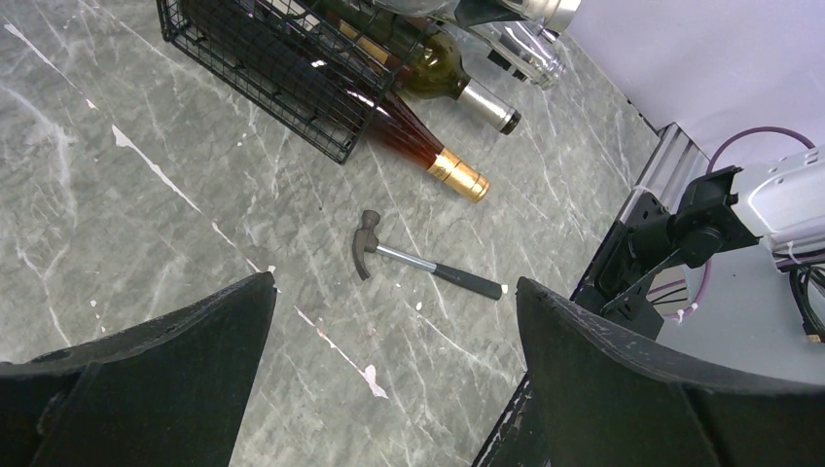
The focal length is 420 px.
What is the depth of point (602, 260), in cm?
53.3
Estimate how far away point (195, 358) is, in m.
0.094
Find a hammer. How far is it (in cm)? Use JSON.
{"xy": [365, 240], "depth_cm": 39.2}
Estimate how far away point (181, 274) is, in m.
0.334
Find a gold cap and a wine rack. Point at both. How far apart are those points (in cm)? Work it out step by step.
Gold cap: at (448, 169), depth ≈ 41.5 cm
Wine rack: at (302, 104), depth ≈ 39.5 cm
Gap in the image plane ≈ 15.1 cm
Depth gap = 41.5 - 39.5 = 2.0 cm
Straight-line distance = √(gap in the image plane² + depth gap²) = √(15.1² + 2.0²) = 15.2 cm
